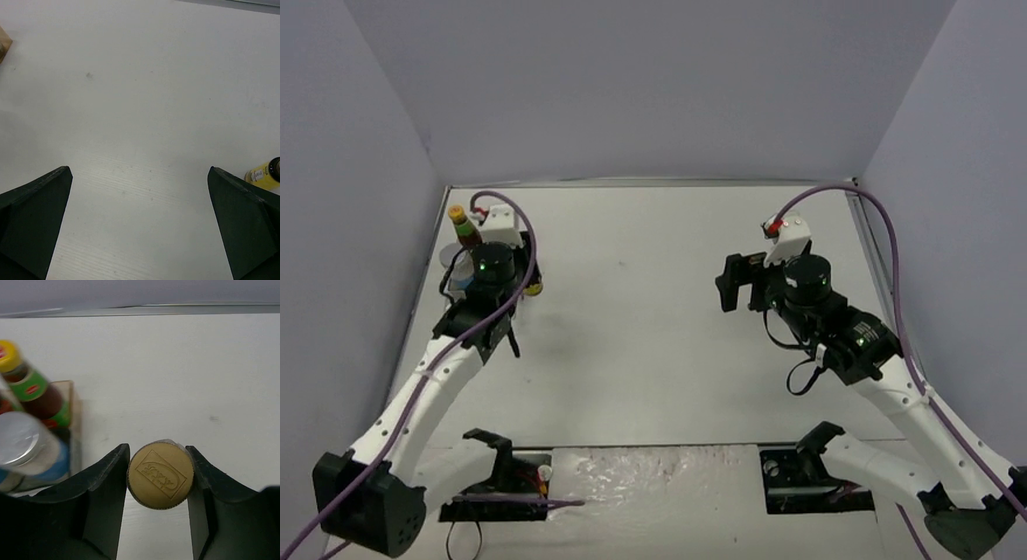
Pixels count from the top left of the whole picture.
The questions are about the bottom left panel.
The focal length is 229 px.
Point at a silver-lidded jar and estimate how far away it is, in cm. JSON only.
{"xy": [17, 446], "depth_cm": 22.5}
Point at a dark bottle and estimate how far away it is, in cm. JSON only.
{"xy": [37, 393], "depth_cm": 27.0}
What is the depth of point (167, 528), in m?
0.342
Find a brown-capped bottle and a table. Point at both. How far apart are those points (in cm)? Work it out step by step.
Brown-capped bottle: pixel (160, 478), depth ≈ 10.0 cm
Table: pixel (244, 367), depth ≈ 46.4 cm
Gap in the image plane ≈ 21.3 cm
Depth gap = 46.4 - 10.0 = 36.4 cm
Straight-line distance = √(gap in the image plane² + depth gap²) = √(21.3² + 36.4²) = 42.2 cm
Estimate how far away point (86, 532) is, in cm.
7.6
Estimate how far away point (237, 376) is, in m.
0.454
